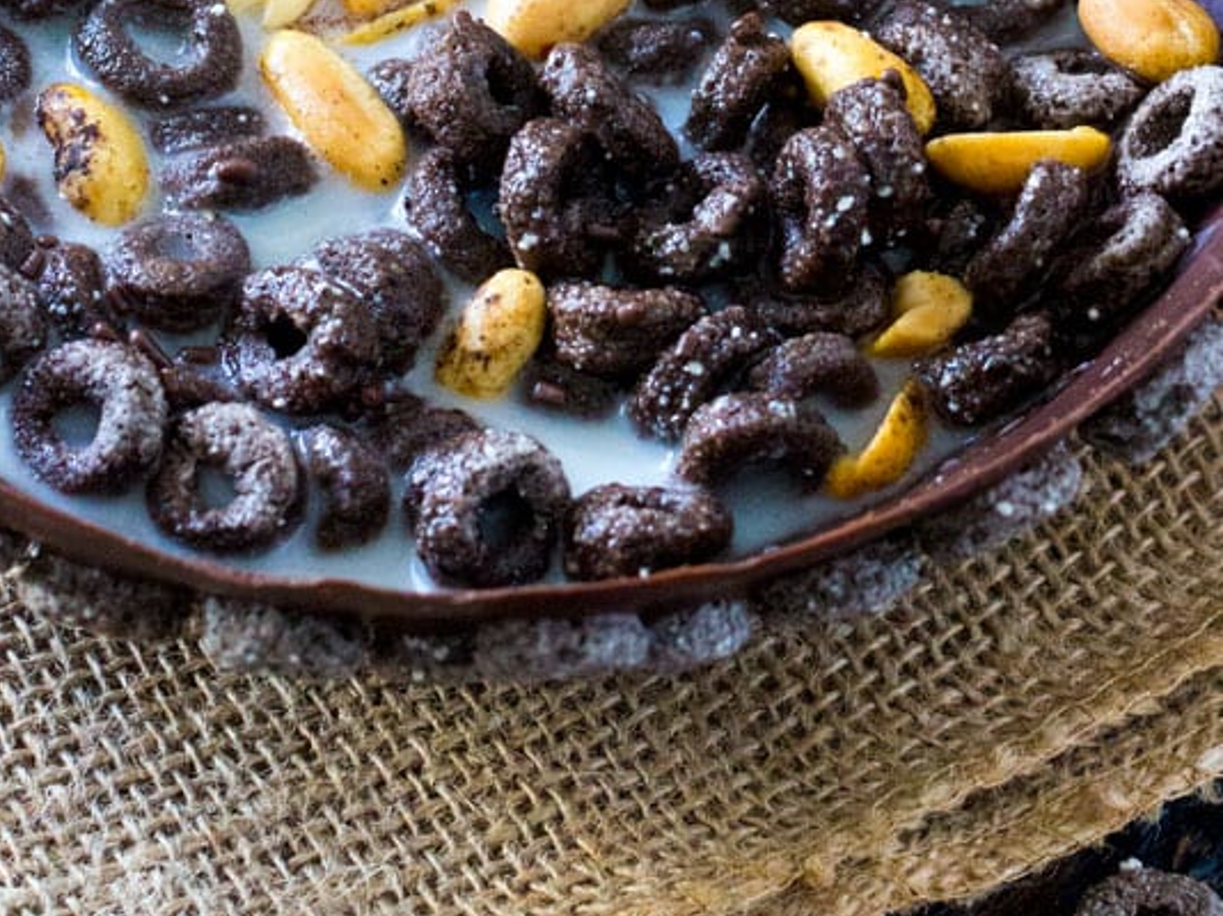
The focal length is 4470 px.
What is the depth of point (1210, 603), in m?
0.37
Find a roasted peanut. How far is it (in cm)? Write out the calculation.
Pixel: (1013, 154)
Edge pixels: (930, 163), (1107, 147)
Size in pixels = √((1107 - 930)² + (163 - 147)²) = 178 px
Physical size ≈ 1.4 cm
Depth = focal length · physical size / size in pixels = 4470 · 1.4 / 178 = 35.2 cm
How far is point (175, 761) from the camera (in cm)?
36.0
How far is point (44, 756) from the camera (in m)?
0.36
